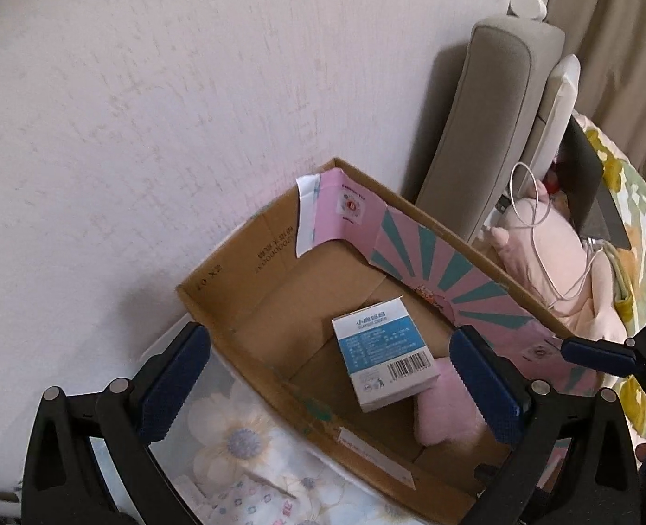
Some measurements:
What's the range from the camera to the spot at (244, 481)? 17 centimeters
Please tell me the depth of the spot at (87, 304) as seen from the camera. 17 centimeters
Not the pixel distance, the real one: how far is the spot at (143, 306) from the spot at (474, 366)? 25 centimeters
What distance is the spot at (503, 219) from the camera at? 48 centimeters
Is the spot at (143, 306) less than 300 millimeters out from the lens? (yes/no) yes
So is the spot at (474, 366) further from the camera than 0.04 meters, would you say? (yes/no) yes
